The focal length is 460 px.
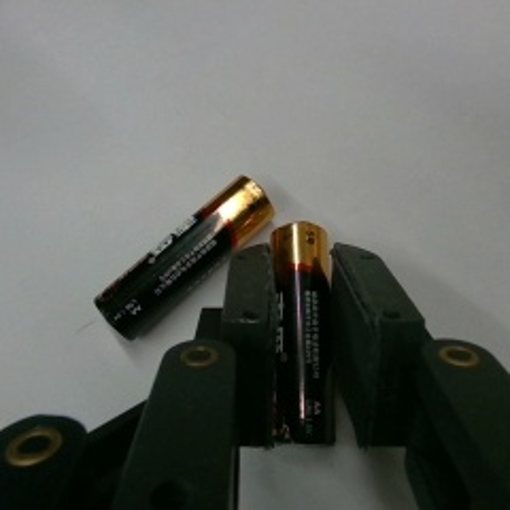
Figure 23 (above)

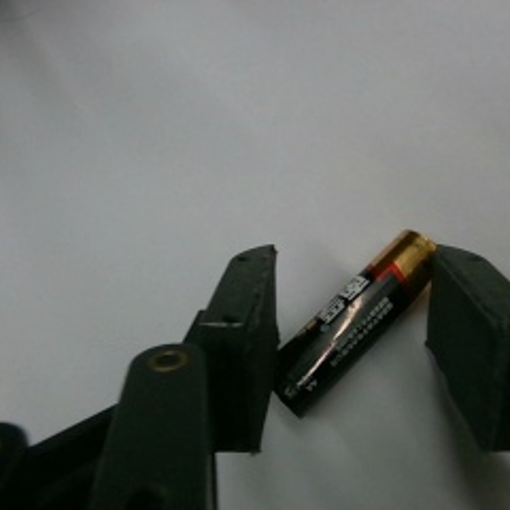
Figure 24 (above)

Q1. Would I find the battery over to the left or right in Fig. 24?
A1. Right.

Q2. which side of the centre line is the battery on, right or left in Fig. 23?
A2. Left.

